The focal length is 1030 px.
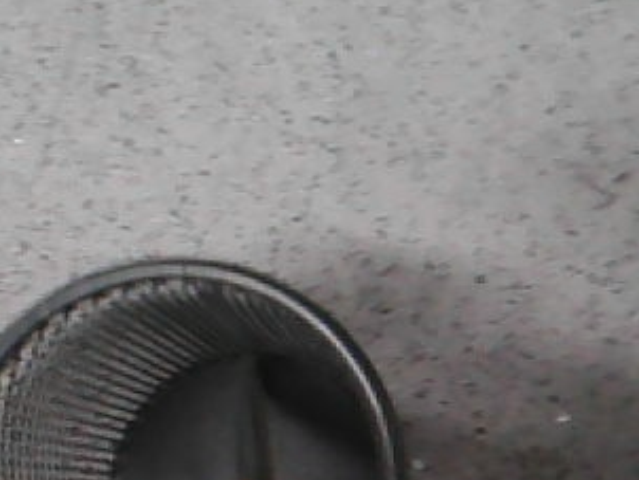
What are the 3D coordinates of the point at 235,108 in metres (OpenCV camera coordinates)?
(-0.025, -0.039, 0.310)

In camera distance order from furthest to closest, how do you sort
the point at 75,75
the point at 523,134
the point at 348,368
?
the point at 75,75 > the point at 523,134 > the point at 348,368

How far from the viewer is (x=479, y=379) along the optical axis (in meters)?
0.28

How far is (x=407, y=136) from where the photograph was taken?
302 mm

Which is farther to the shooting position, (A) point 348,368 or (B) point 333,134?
(B) point 333,134

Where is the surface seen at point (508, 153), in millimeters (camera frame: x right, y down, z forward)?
(54, -24, 296)

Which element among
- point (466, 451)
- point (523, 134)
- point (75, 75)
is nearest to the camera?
point (466, 451)

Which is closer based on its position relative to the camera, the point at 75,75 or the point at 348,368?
the point at 348,368

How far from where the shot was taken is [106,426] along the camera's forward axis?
0.26 m

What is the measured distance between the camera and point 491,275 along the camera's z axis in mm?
287

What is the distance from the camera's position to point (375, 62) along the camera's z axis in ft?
1.01

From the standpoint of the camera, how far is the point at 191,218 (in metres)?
0.30

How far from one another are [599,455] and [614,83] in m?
0.10

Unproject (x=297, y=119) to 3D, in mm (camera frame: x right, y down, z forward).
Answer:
(-7, -35, 307)

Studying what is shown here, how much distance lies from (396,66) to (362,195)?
4.0 centimetres

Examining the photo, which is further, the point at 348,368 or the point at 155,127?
the point at 155,127

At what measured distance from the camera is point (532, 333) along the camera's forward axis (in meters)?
0.28

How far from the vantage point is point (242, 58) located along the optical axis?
0.32m

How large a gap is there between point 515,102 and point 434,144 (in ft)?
0.08

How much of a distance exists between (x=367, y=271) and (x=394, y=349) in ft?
0.08

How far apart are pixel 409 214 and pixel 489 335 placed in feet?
0.14

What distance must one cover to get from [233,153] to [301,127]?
21 mm

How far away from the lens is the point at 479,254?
289 millimetres
